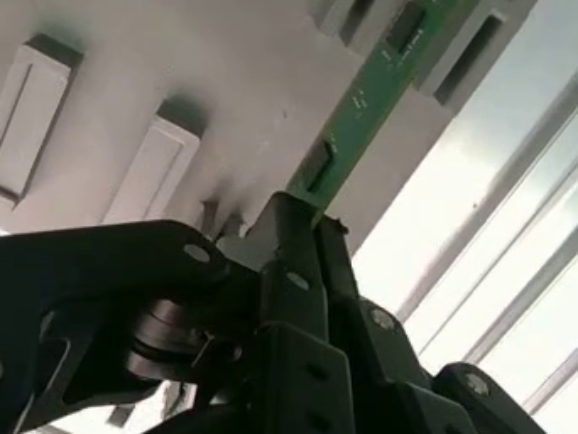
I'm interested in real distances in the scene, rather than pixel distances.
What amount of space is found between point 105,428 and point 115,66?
0.556ft

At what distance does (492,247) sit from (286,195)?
0.128 m

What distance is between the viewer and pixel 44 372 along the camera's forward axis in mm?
95

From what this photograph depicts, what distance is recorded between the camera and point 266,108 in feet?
0.764

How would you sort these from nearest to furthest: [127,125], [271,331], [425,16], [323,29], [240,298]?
[271,331] < [240,298] < [425,16] < [323,29] < [127,125]

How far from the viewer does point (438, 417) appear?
9.7 centimetres

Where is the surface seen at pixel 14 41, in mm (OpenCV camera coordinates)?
(-91, -58, 221)

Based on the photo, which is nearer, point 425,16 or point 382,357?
point 382,357

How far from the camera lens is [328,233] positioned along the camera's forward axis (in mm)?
158

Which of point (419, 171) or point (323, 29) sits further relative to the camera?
point (419, 171)

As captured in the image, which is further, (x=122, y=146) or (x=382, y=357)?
(x=122, y=146)

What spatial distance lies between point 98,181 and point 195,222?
0.124 feet

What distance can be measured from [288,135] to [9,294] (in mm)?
161

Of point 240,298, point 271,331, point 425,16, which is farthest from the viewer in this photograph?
point 425,16

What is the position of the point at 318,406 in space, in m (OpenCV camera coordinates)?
(0.004, 0.025, 0.086)

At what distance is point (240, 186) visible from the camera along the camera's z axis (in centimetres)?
24.4

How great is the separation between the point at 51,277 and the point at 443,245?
0.197 m

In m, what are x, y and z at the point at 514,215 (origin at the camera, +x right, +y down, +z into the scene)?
(0.086, 0.000, 0.261)

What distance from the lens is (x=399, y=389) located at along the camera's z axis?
0.338ft

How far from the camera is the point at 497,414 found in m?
0.115

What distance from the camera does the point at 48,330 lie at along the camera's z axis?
90 mm

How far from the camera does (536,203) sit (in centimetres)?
25.9
